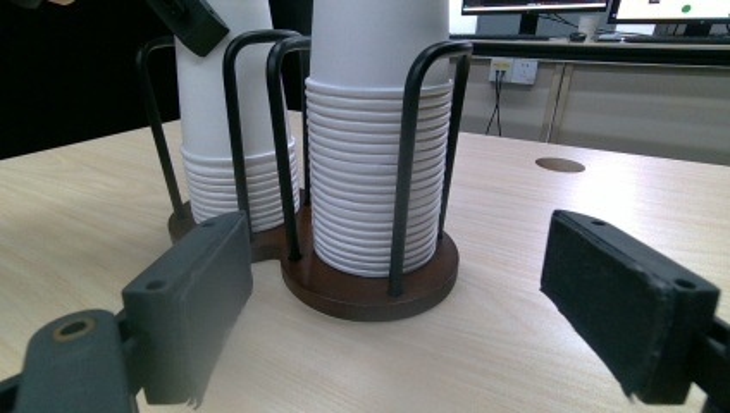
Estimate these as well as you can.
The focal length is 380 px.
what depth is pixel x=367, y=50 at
15.7 centimeters.
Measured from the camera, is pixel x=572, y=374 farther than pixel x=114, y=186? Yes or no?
No.
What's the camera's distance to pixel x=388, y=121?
16.6 centimeters.
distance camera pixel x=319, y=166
19.0 centimeters.
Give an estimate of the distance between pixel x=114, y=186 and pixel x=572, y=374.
38.1 centimeters.
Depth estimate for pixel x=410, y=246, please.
19.9 centimeters.
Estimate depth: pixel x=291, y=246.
21.5 centimeters.
